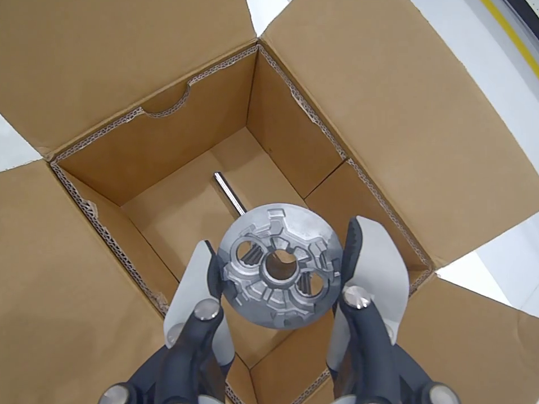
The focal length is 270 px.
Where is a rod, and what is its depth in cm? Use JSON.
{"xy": [227, 193], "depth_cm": 38.9}
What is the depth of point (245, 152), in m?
0.413
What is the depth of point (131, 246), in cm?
27.0
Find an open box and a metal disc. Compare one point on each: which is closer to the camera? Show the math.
Open box: pixel (389, 98), depth ≈ 25.1 cm
Metal disc: pixel (253, 266), depth ≈ 11.8 cm
Comparison: 11.8 < 25.1
Closer to the camera: metal disc
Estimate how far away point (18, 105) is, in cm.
18.8
